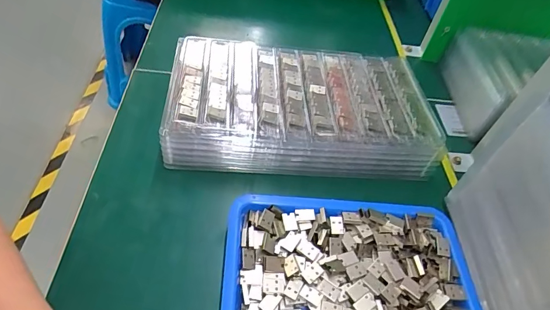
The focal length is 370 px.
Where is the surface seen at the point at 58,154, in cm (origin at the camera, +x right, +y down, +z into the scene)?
(-76.8, -0.1, 132.2)

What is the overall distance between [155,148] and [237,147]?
0.105 metres

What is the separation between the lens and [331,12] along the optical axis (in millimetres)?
657

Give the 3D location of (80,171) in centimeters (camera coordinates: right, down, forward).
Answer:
(-71.4, 6.1, 136.6)

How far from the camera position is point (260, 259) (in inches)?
12.74

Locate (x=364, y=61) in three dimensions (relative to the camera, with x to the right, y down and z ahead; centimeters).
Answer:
(11.1, -11.6, 46.3)

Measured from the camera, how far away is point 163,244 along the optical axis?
0.342m

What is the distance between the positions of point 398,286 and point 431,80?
0.403m

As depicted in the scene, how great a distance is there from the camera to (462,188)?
381 millimetres

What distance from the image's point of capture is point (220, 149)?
37.6 centimetres

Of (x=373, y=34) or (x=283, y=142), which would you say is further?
(x=373, y=34)

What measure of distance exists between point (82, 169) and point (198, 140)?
118.3cm

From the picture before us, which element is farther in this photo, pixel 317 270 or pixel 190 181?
pixel 190 181

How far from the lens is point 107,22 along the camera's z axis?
138.5 cm

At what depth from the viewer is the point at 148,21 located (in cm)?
120.7

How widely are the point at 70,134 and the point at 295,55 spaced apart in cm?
116.0

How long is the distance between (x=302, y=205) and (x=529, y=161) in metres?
0.217

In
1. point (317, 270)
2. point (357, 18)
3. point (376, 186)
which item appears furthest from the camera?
point (357, 18)

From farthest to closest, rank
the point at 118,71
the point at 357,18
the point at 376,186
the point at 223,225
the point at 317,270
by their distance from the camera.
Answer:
the point at 118,71 → the point at 357,18 → the point at 376,186 → the point at 223,225 → the point at 317,270

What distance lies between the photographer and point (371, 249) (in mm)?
342

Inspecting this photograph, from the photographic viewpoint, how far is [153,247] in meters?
0.339

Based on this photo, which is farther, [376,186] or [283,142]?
[376,186]

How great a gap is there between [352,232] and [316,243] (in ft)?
0.128
